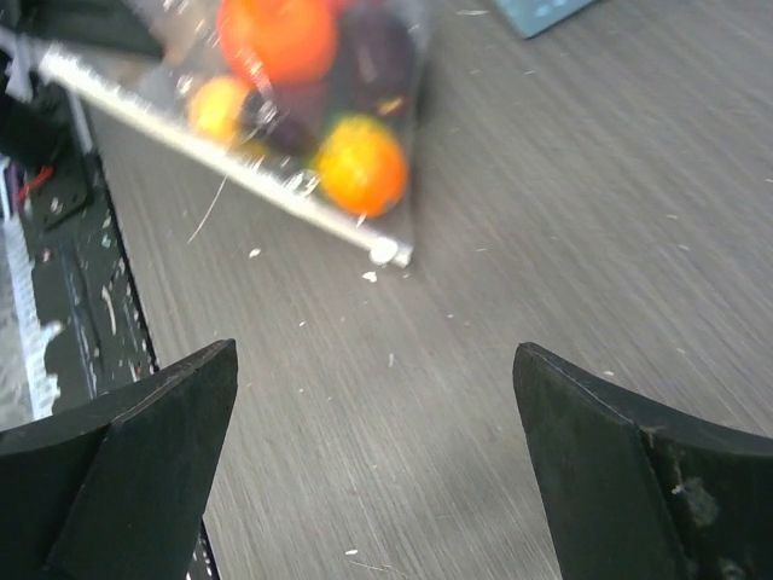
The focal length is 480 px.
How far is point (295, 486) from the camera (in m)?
0.322
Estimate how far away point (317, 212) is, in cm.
32.2
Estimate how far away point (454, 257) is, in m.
0.334
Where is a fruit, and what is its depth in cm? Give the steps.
Location: (360, 163)
Endpoints: (325, 140), (401, 193)
Size in the image = sqrt((401 - 325)^2 + (193 - 140)^2) = 93 px
Real size ≈ 6.0 cm
Distance = focal length * real size / size in the image = 480 * 6.0 / 93 = 31.0 cm
